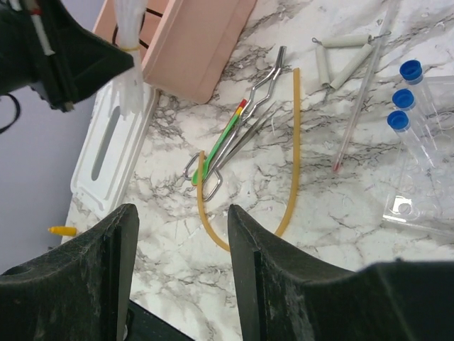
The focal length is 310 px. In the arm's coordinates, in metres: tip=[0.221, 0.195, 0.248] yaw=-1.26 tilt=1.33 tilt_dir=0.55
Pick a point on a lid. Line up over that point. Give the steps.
Lid: pixel (411, 70)
Spot straight below the gripper: (349, 250)
Error right in the image: about 0.094 m
Error up in the image: about 0.117 m
Image right, in the arm's axes = (cos(yaw), sin(yaw)) = (cos(-1.26), sin(-1.26)) = (0.306, -0.952)
Image up, in the arm's axes = (-sin(yaw), cos(yaw)) = (0.952, 0.306)
Move = error right * image right + error up * image up = 0.094 * (0.306, -0.952) + 0.117 * (0.952, 0.306) = (0.140, -0.054) m
Target = tip + move = (0.221, 0.195) + (0.140, -0.054) = (0.361, 0.141) m
Length of the move = sqrt(0.140^2 + (-0.054)^2) = 0.150 m
Lined up before moving (within 0.02 m)? 0.150 >= 0.02, so no
